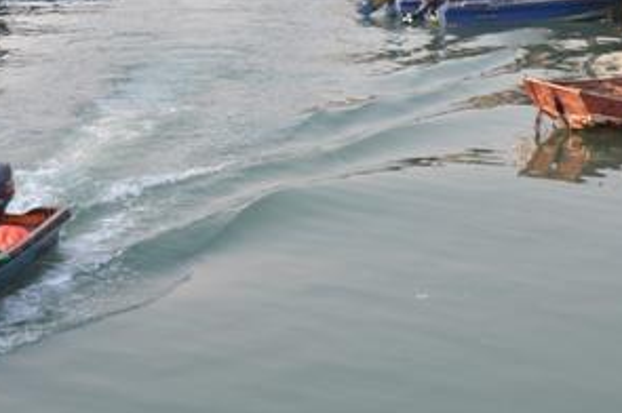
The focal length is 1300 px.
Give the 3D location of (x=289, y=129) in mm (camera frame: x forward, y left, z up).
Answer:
(24086, 392, 1428)

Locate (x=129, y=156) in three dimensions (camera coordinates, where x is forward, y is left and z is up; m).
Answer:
(21.47, 3.02, 0.82)

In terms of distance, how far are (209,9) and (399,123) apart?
21797 mm

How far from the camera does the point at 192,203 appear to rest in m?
18.8

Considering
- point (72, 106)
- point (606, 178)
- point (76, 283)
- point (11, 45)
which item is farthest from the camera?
point (11, 45)

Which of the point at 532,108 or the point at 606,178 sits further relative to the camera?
the point at 532,108

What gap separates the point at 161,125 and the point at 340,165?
4.18m

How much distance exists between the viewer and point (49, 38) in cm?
3832

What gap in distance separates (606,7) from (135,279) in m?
27.3

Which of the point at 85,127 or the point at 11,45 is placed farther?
the point at 11,45

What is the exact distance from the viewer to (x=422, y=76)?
3075 centimetres

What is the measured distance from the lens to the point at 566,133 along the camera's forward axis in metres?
24.0

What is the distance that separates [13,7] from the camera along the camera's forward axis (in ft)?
161

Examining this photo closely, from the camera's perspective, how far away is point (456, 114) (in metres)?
26.0

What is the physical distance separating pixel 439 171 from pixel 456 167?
450 mm

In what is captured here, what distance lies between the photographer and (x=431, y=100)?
27767mm

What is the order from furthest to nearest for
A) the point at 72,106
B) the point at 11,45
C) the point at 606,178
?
the point at 11,45
the point at 72,106
the point at 606,178

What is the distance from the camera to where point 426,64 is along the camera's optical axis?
107 ft

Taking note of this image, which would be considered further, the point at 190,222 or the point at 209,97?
the point at 209,97

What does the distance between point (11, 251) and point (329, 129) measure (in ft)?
36.4

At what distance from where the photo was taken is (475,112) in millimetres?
26237

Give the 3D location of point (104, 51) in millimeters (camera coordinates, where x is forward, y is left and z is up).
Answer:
(34648, 5578, 4187)

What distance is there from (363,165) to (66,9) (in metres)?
28.1
